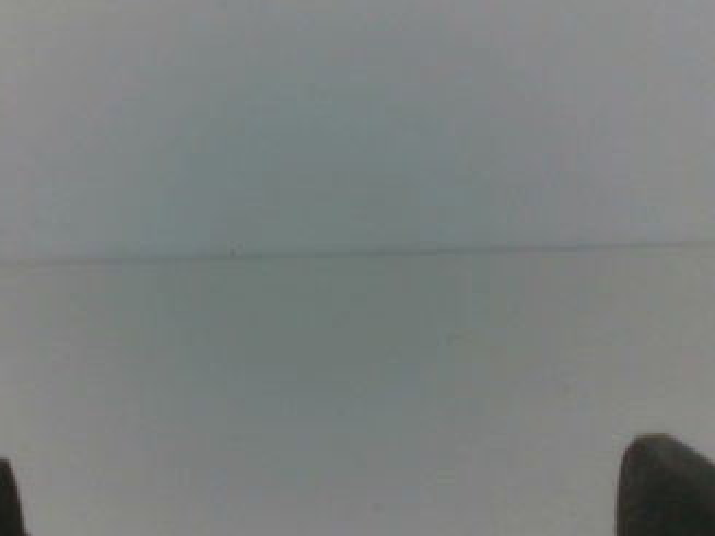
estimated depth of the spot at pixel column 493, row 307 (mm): 591
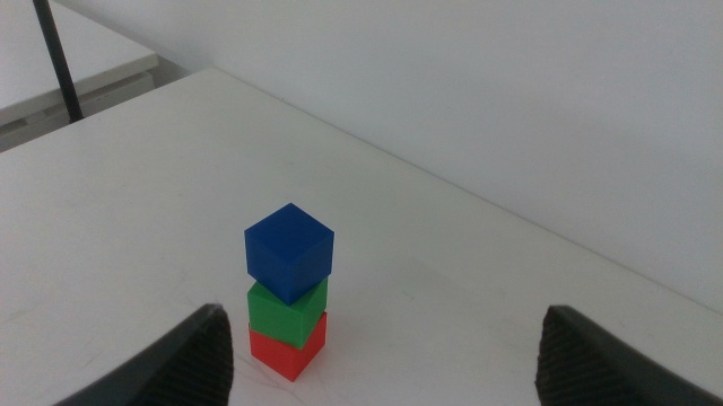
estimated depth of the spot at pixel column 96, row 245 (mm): 560
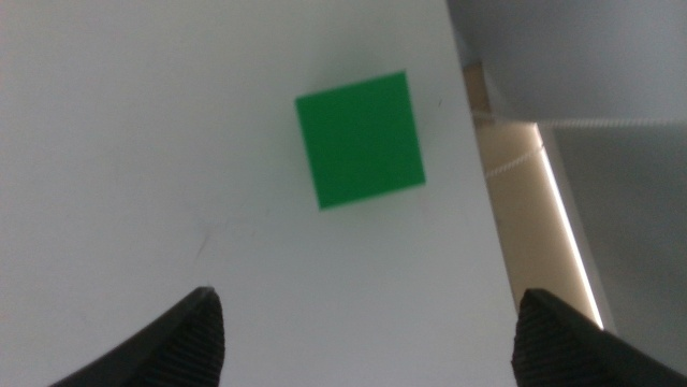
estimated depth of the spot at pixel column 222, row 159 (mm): 259
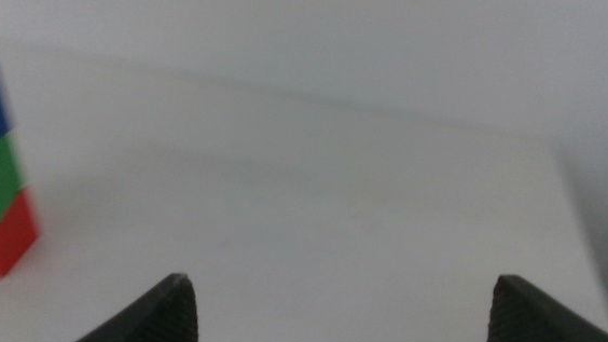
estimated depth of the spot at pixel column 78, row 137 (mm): 513
